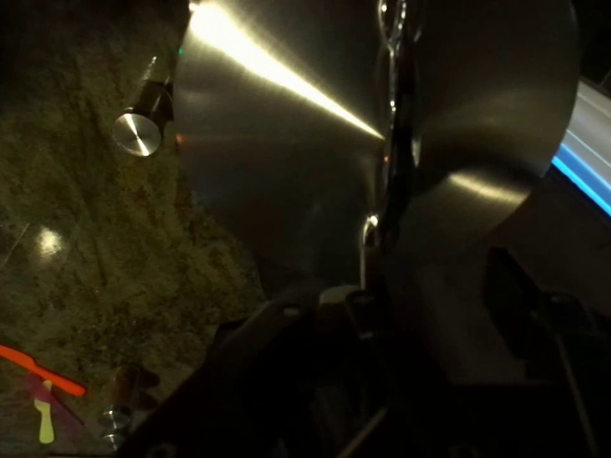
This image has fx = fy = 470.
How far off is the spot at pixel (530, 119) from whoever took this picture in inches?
8.5 inches
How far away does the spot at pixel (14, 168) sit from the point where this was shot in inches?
22.7 inches
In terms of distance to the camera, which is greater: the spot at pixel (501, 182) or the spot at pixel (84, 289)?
the spot at pixel (84, 289)
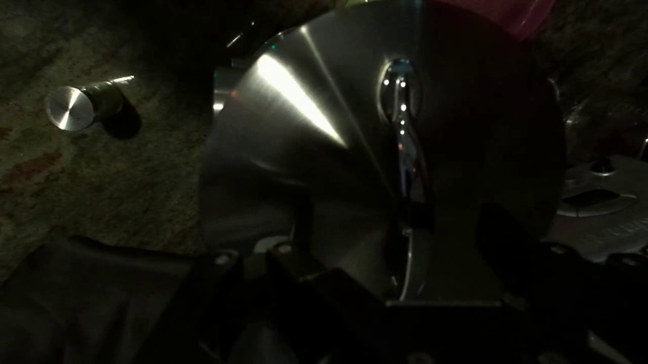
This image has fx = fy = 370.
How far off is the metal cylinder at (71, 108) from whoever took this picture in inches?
14.4 inches
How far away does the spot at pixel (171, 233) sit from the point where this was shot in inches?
20.7 inches
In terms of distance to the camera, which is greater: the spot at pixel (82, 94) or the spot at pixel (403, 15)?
the spot at pixel (82, 94)
